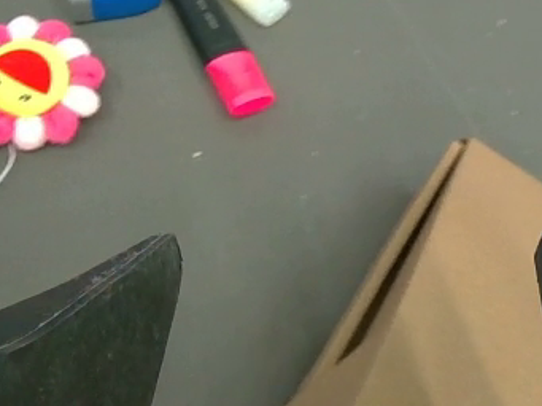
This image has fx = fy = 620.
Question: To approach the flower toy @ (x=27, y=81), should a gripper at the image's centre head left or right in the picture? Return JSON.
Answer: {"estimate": "left"}

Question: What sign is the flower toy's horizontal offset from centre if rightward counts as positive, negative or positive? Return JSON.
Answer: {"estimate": "negative"}

